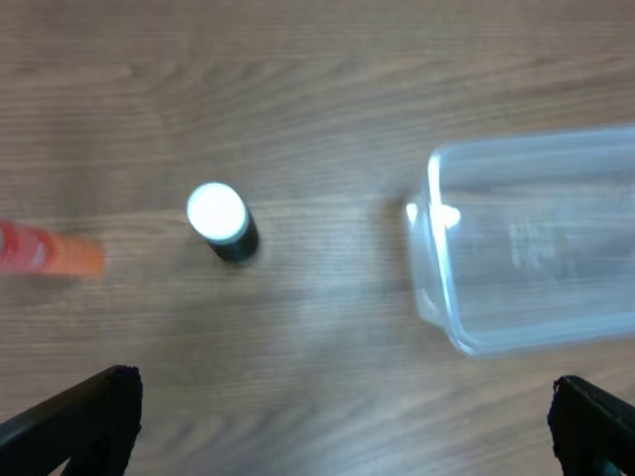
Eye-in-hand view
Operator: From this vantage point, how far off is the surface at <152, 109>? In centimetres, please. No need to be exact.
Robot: 35 cm.
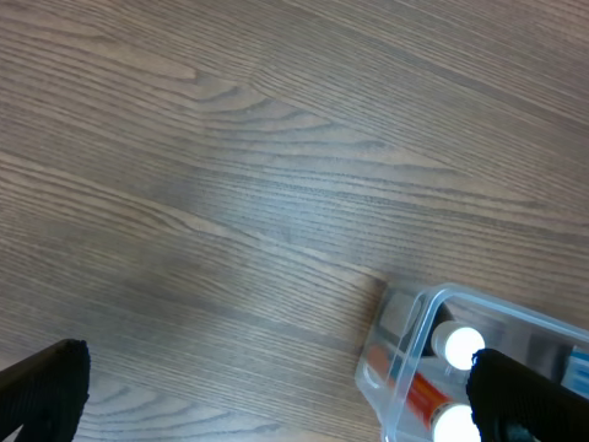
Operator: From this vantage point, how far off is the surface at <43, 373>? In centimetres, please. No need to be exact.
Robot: 8 cm.
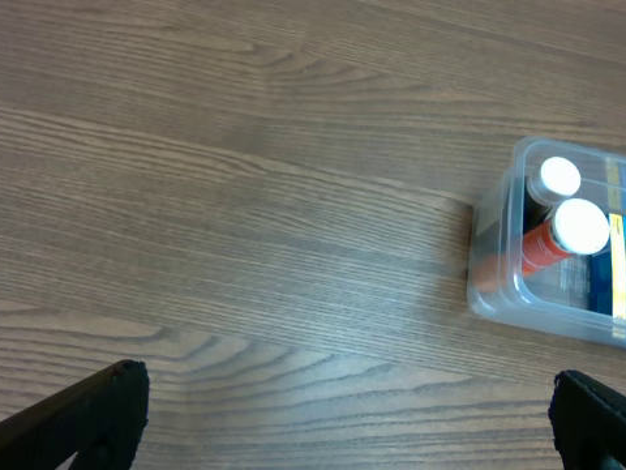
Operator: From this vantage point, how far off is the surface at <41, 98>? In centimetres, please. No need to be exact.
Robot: 39 cm.
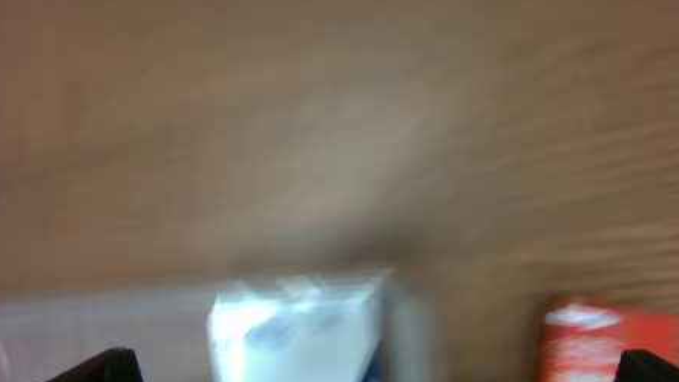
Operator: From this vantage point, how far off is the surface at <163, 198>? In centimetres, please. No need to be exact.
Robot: 30 cm.
